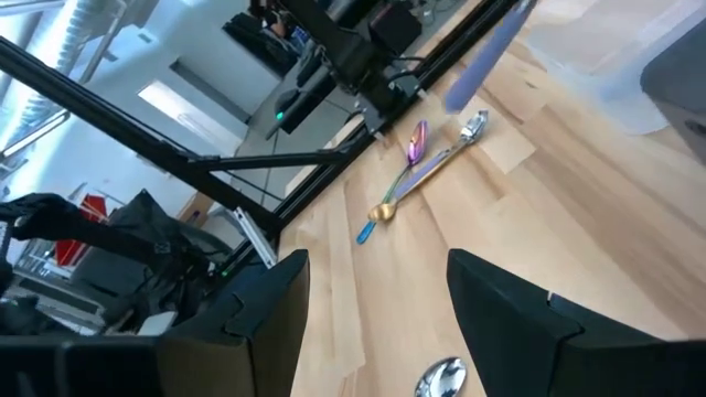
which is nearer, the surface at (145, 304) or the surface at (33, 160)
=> The surface at (145, 304)
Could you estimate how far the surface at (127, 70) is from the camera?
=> Around 4.75 m
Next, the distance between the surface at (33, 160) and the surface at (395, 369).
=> Around 5.27 m
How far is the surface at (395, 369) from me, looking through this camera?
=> Around 0.35 m
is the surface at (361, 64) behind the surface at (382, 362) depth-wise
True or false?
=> True
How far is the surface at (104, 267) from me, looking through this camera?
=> Around 1.51 m
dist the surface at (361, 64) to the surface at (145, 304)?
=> Around 1.44 m
